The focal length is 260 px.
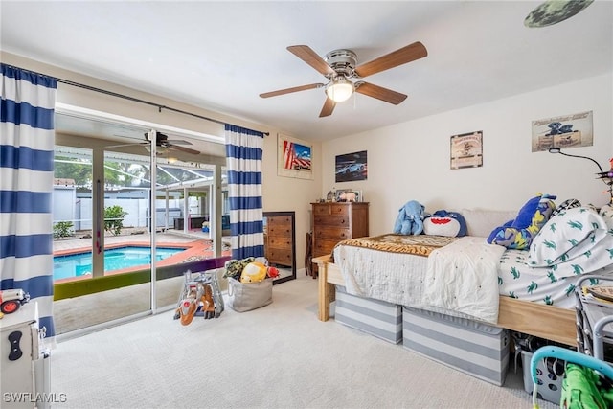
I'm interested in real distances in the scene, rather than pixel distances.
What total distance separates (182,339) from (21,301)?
1170mm

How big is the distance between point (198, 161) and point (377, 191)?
2776 mm

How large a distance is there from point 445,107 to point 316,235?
258cm

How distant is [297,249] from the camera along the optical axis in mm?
4480

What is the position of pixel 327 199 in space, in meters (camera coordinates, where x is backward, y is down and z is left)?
(-4.61, -0.09, -0.37)

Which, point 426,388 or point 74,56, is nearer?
point 426,388

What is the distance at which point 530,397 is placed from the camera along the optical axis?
1.60m

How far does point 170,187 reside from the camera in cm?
339

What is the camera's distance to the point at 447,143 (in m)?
3.50

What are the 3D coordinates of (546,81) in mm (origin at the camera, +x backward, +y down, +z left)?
(-2641, -1248, -2441)

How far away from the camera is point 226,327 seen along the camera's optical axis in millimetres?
2549

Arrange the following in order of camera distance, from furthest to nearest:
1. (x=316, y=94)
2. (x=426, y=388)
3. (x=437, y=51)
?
1. (x=316, y=94)
2. (x=437, y=51)
3. (x=426, y=388)

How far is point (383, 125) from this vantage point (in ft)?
13.3

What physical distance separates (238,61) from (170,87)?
97 centimetres

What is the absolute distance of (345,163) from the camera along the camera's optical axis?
4.61 metres

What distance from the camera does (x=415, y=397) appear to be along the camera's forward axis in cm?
161

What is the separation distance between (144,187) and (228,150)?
1187 mm

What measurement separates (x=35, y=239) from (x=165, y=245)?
1.29 m

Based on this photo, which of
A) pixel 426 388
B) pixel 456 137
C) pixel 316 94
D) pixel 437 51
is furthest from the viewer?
pixel 456 137

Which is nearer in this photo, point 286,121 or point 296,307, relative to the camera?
point 296,307

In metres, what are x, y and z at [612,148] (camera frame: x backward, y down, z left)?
(-2.48, -0.53, -2.93)

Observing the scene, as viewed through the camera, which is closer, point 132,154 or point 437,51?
point 437,51

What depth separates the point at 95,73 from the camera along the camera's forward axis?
2.39 m
